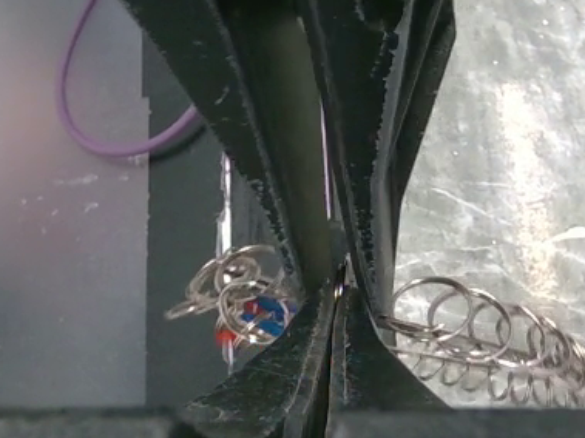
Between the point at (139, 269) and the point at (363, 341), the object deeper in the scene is the point at (139, 269).
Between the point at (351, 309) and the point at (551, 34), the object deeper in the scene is the point at (551, 34).
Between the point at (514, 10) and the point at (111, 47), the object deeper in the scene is the point at (111, 47).
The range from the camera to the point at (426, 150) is 38.7 centimetres.
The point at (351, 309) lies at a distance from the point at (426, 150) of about 28.0 centimetres.
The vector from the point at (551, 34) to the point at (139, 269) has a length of 31.4 centimetres.
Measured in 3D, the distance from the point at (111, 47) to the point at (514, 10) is 29.1 centimetres.
